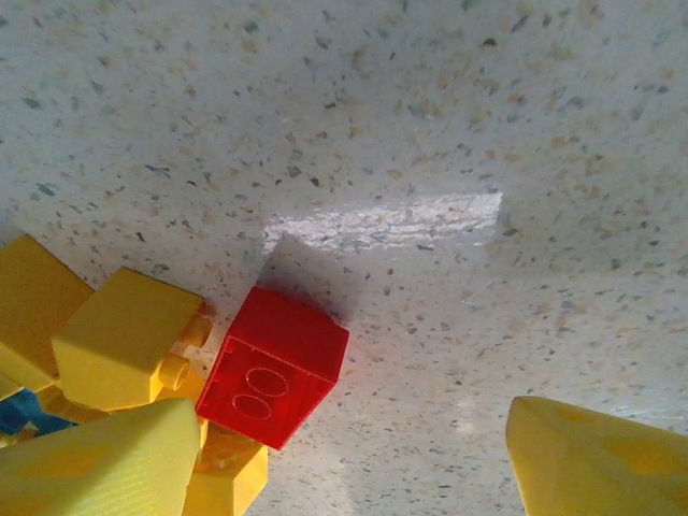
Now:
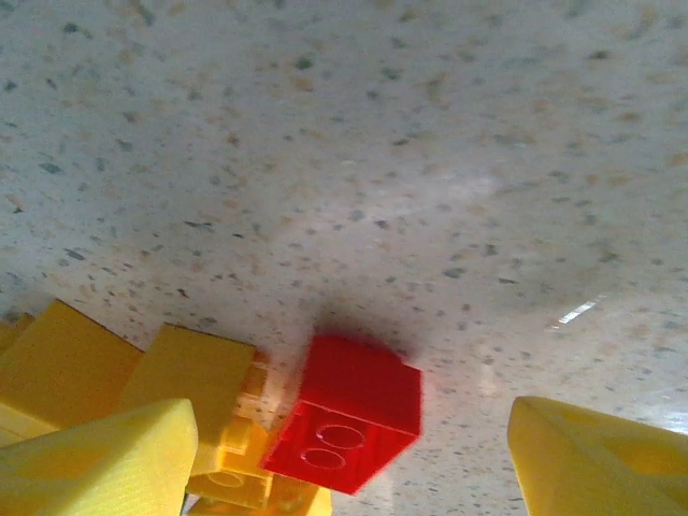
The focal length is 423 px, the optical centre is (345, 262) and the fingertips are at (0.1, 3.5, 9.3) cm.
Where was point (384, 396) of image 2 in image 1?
[308, 345]
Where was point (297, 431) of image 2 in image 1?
[227, 373]
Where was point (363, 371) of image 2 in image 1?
[293, 322]
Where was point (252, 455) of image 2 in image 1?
[185, 393]
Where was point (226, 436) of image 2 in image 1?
[160, 367]
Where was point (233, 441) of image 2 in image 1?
[167, 373]
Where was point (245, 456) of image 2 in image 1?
[178, 392]
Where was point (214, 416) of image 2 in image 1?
[151, 351]
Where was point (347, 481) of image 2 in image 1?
[274, 433]
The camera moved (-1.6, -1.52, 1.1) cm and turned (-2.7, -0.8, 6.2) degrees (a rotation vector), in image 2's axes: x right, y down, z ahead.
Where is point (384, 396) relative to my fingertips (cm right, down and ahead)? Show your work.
Match in image 1: (308, 345)
Lens distortion: small
With the camera's turn undone = (308, 345) rotated by (2.7, 0.8, -6.2) degrees = (322, 328)
Shift in y = 328 − 396 = -68 px
Pixels from centre = 328 − 262 = 66 px
Depth = (focal length × move down − pixels from centre × move ahead) / shift = (423 × (-1.52) − 66 × 1.1) / (-68) = (-642.96 − 72.6) / (-68) = -715.56 / (-68) = 10.5 cm
Right of the camera = (x − centre x) × depth / focal length = (384 − 345) × 10.5 / 423 = 1.0 cm
Down from the camera = (y − centre y) × depth / focal length = (396 − 262) × 10.5 / 423 = 3.3 cm
Offset = (right, down, depth) − fingertips = (1.0, 3.3, 10.5) − (0.1, 3.5, 9.3) = (0.9, -0.2, 1.2) cm
Would the fingertips close on that exact spot? maybe
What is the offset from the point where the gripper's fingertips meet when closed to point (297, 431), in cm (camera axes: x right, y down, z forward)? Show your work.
Match in image 1: (227, 373)
Lens distortion: small
With the camera's turn undone = (227, 373) rotated by (2.7, 0.8, -6.2) degrees = (246, 363)
Shift in y = 363 − 431 = -68 px
Pixels from centre = 363 − 262 = 101 px
Depth = (focal length × move down − pixels from centre × move ahead) / shift = (423 × (-1.52) − 101 × 1.1) / (-68) = (-642.96 − 111.1) / (-68) = -754.06 / (-68) = 11.1 cm
Right of the camera = (x − centre x) × depth / focal length = (297 − 345) × 11.1 / 423 = -1.3 cm
Down from the camera = (y − centre y) × depth / focal length = (431 − 262) × 11.1 / 423 = 4.4 cm
Offset = (right, down, depth) − fingertips = (-1.3, 4.4, 11.1) − (0.1, 3.5, 9.3) = (-1.4, 0.9, 1.8) cm
Would the fingertips close on that exact spot? maybe
